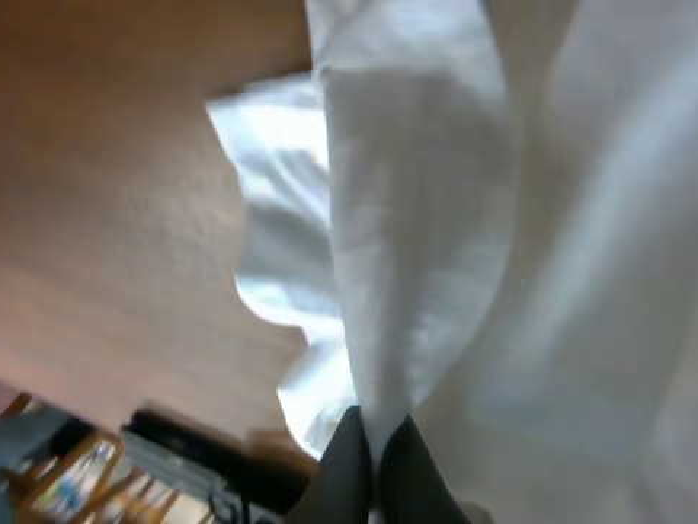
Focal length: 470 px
measured depth of the point at (70, 430): 1612 millimeters.
farther from camera (the point at (28, 176) vs the point at (282, 274)): The point at (28, 176).
the point at (298, 332) z distance from camera: 262 millimeters.
camera range to the point at (399, 485): 63 millimeters.
range to the point at (181, 109): 212 millimeters.
the point at (70, 430) ↔ the point at (399, 485) distance: 1878 millimeters.
the point at (617, 124) depth: 144 millimeters.
estimated 3D distance, the point at (28, 176) to the point at (181, 109): 134 millimeters.
